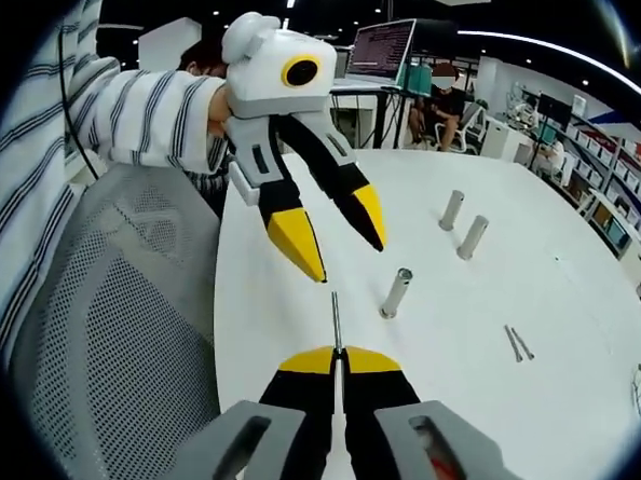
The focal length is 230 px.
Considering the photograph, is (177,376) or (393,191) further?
(393,191)

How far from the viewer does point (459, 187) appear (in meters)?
0.442

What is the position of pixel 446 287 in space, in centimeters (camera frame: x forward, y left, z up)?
(24.2, -15.1, -5.6)

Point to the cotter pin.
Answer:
(335, 318)

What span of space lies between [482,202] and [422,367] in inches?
15.63

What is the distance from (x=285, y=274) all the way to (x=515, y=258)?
14.25 inches

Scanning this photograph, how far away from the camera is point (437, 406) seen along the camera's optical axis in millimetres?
47

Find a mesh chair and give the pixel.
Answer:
[131, 340]

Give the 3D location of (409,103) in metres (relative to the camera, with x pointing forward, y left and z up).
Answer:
(1.785, -0.835, 1.317)

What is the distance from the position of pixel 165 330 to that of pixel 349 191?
206 mm

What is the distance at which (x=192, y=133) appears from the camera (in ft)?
0.532

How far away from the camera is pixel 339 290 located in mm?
241

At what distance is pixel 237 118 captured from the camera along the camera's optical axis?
142 millimetres

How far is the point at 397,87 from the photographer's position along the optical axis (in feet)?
1.643

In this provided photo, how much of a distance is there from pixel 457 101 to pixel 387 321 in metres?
2.367

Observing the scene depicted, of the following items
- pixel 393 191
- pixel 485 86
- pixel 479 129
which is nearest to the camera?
pixel 393 191

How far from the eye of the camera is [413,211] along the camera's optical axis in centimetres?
35.7

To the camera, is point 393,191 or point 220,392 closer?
point 220,392

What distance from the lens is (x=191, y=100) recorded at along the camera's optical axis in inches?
5.83
